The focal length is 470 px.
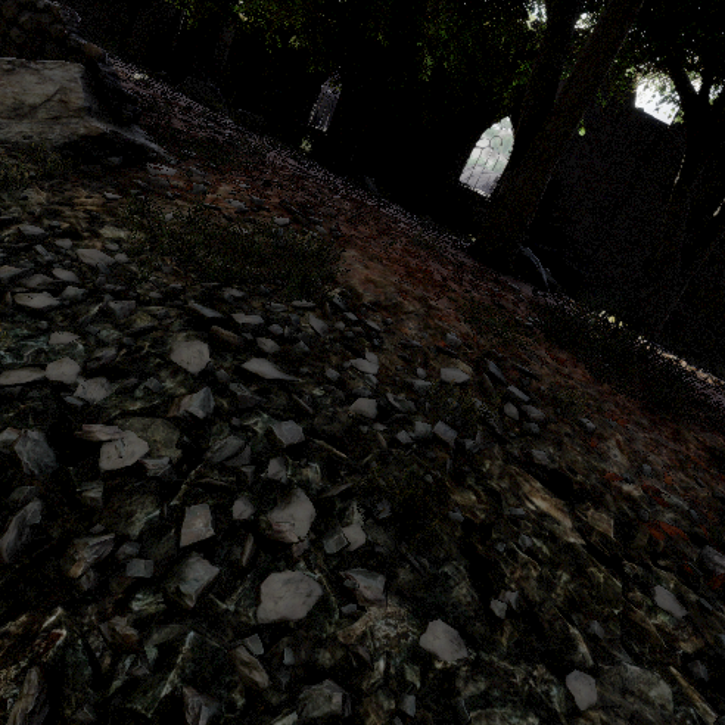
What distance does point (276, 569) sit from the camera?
5.17 ft

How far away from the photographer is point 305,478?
192cm

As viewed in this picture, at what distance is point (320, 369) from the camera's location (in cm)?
254

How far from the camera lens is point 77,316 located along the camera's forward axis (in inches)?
87.7

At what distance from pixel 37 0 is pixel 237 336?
4695 millimetres

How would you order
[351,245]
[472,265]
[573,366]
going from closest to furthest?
[573,366], [351,245], [472,265]

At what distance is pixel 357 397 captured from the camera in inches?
97.0

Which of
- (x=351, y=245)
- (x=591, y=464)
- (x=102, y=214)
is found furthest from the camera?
(x=351, y=245)

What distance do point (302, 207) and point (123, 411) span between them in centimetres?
317

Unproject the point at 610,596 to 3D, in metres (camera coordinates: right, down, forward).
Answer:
(1.02, 0.95, 1.99)

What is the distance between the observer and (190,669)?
1.28m

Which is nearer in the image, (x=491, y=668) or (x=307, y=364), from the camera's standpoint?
(x=491, y=668)

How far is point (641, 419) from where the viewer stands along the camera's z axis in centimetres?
338

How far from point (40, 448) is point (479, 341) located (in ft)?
9.00

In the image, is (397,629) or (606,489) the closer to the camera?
(397,629)

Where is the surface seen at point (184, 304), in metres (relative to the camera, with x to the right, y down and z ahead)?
(-0.98, -0.33, 2.60)

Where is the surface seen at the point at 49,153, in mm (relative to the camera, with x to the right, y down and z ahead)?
(-2378, -1594, 3521)

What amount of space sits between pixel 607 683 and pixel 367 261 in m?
3.14

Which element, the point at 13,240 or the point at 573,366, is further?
the point at 573,366

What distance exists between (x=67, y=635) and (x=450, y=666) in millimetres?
1095

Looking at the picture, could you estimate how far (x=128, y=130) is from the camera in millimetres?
4350

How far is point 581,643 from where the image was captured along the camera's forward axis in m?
1.76

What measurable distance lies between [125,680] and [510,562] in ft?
4.58
